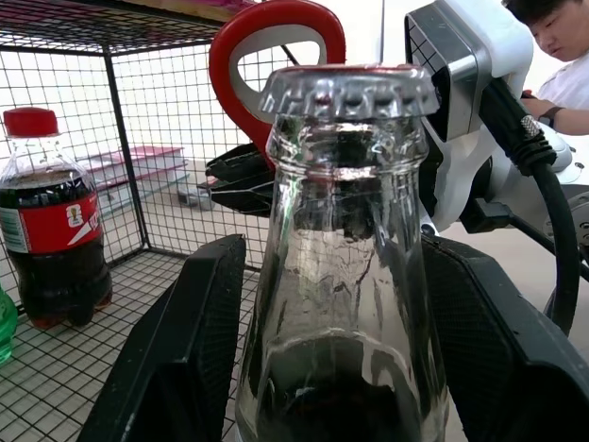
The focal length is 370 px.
Question: Distance of the spot at pixel (435, 26) relative to the person located at (556, 40)?
Answer: 1102 millimeters

Question: Looking at this photo, what's the depth of the person located at (556, 40)?
Answer: 942 millimeters

Question: The spot at pixel (287, 113) is how far from the camera?
Answer: 72 millimeters

Question: If I drew a straight line from the spot at pixel (431, 404) to the spot at pixel (26, 258), how long would it be?
Answer: 298 millimeters

Question: How much larger is the depth of the spot at pixel (26, 258) than that of the spot at pixel (431, 404)?
Answer: 198 millimeters

Question: What's the z-distance of the spot at pixel (569, 157) from the camera?
Answer: 198 millimeters

